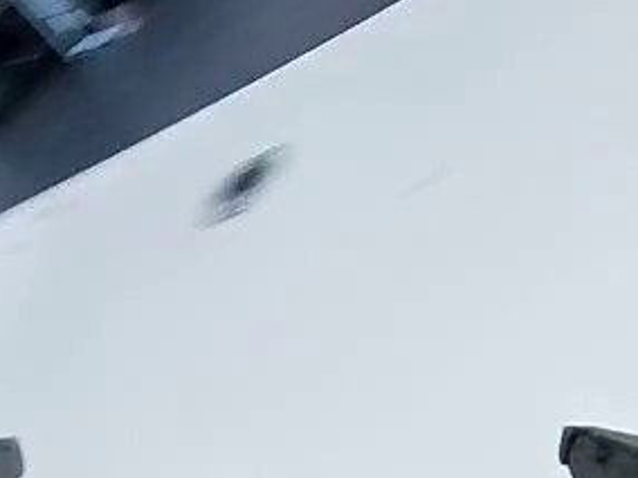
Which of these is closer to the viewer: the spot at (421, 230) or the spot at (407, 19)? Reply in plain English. The spot at (421, 230), it seems.
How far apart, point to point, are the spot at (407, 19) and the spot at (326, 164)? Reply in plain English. Around 113 mm, point to point.
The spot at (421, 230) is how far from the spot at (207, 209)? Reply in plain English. Roughly 198 mm in a straight line.
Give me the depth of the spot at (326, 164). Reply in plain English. It's about 412 mm away.
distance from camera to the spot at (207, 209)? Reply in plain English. Depth: 473 mm.
